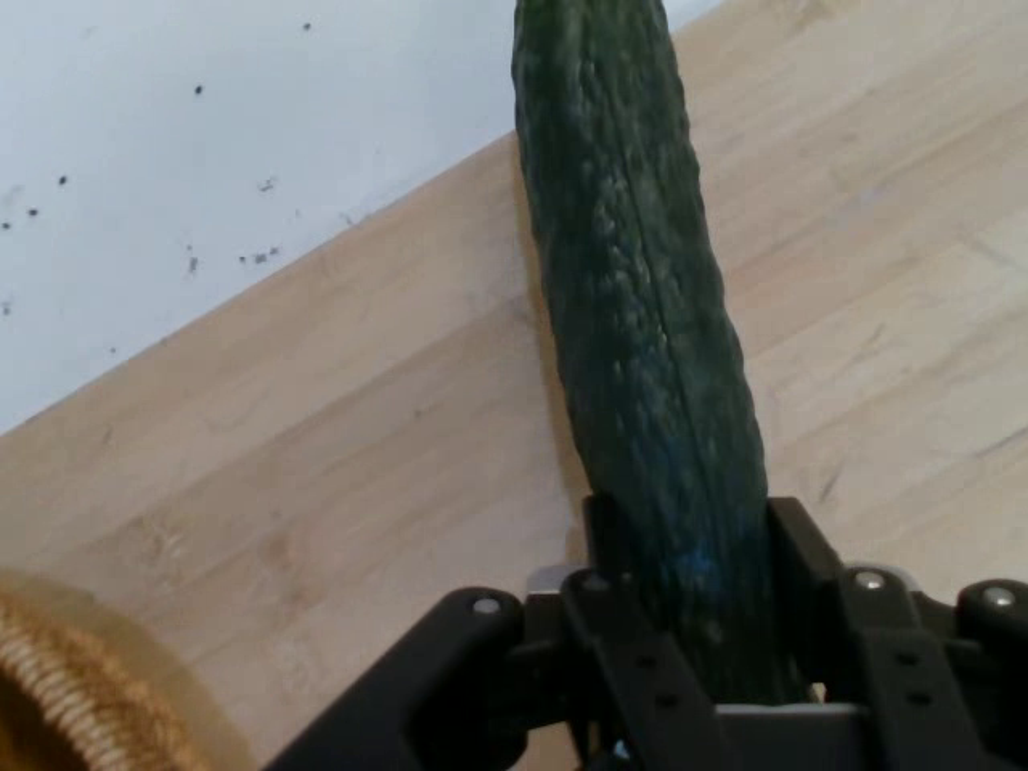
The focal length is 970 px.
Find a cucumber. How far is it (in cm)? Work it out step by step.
Position in the image: (643, 320)
Opposite edges: (560, 372), (735, 333)
Span in pixels = √((735 − 560)² + (372 − 333)²) = 179 px
Real span ≈ 3.3 cm
Distance from the camera = focal length × real span ÷ span in pixels = 970 × 3.3 ÷ 179 = 17.9 cm
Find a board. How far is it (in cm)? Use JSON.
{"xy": [320, 466], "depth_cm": 27.8}
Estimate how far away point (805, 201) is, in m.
0.268
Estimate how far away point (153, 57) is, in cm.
33.6
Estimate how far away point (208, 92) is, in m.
0.329
